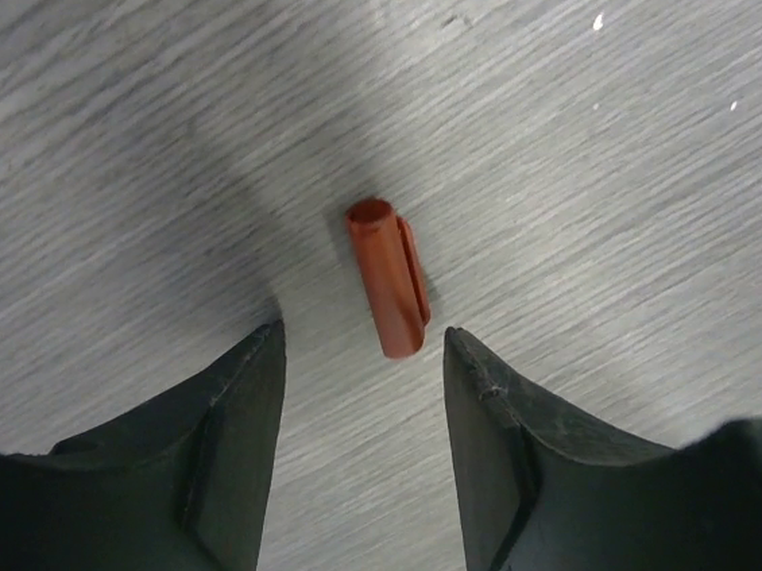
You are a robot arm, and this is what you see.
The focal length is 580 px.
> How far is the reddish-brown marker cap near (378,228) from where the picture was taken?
About 0.129 m.
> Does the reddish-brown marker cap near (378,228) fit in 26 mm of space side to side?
yes
